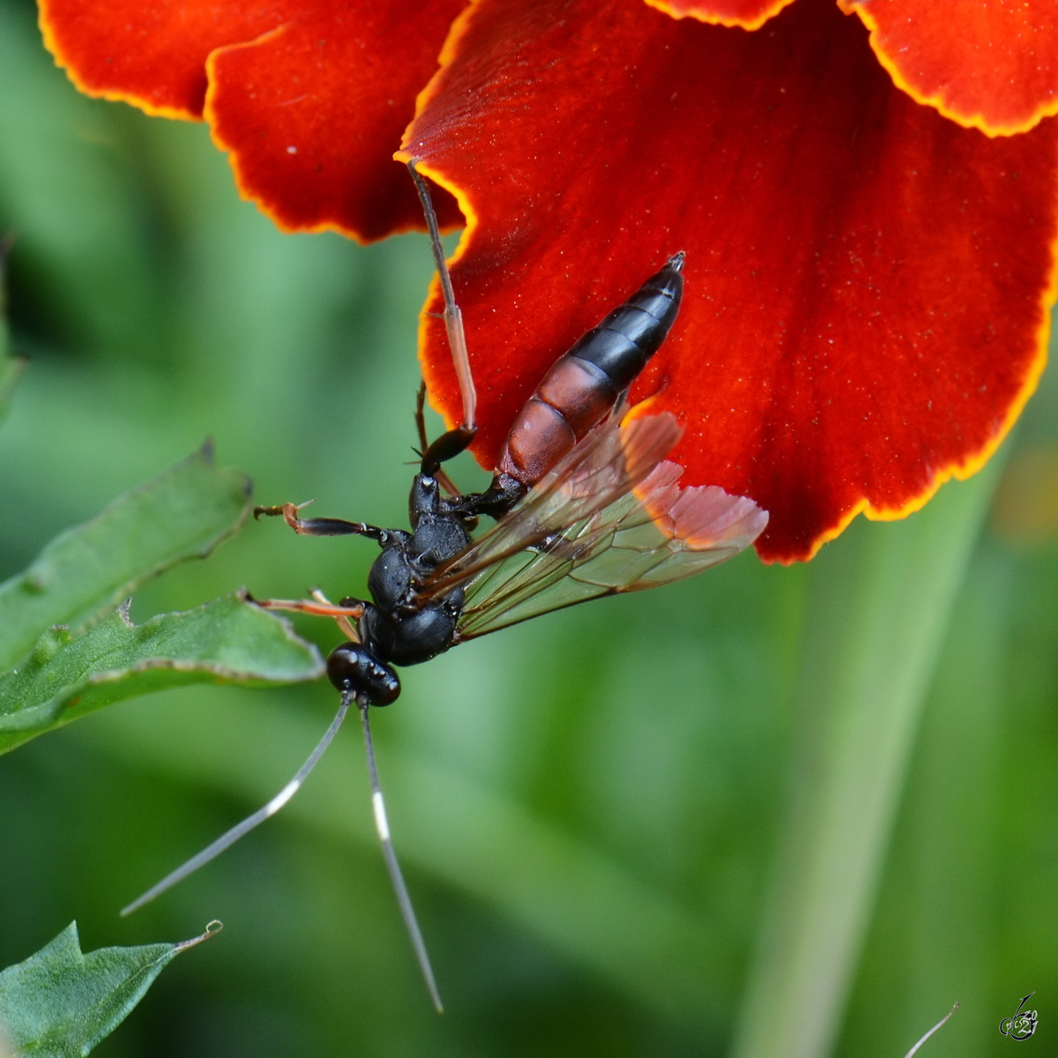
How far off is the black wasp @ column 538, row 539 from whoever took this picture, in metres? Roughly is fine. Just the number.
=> 0.04
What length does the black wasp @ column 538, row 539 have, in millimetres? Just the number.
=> 18
